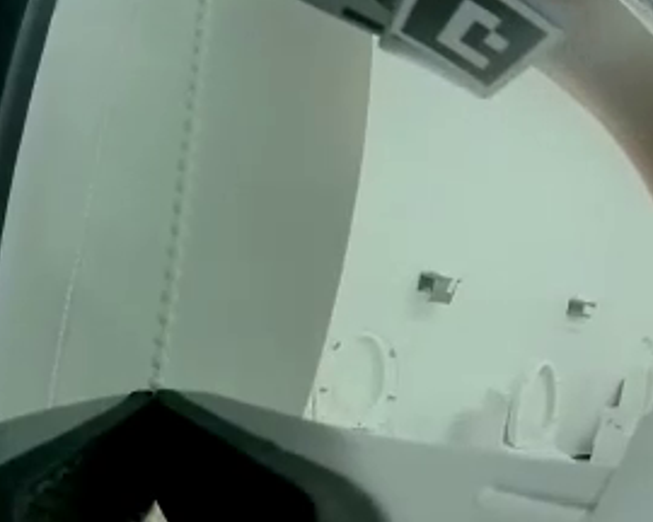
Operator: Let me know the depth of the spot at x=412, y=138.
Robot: About 2.107m
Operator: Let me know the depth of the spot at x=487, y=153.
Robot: About 2.269m
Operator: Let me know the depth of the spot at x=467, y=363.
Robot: About 2.273m
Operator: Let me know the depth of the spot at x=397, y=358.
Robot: About 2.115m
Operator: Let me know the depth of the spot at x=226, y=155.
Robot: About 0.218m
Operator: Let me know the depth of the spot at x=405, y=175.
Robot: About 2.106m
